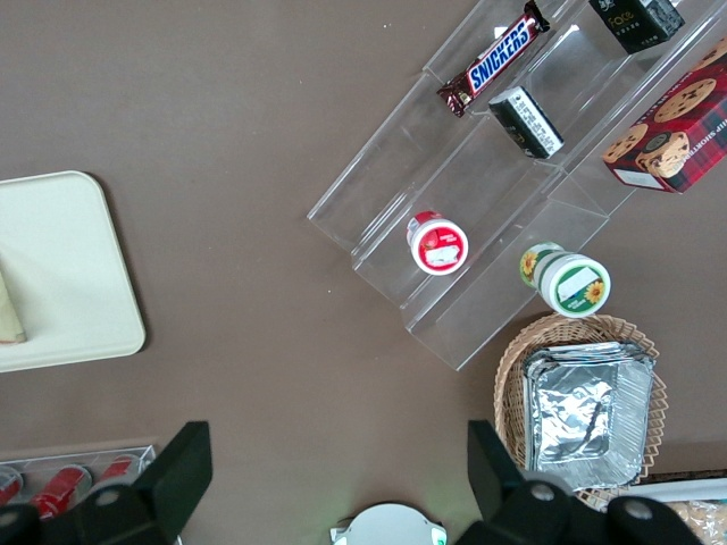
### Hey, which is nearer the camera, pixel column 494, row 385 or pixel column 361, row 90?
Pixel column 361, row 90.

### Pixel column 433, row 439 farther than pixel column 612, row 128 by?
5.8 inches.

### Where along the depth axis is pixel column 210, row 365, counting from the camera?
25.1 inches.

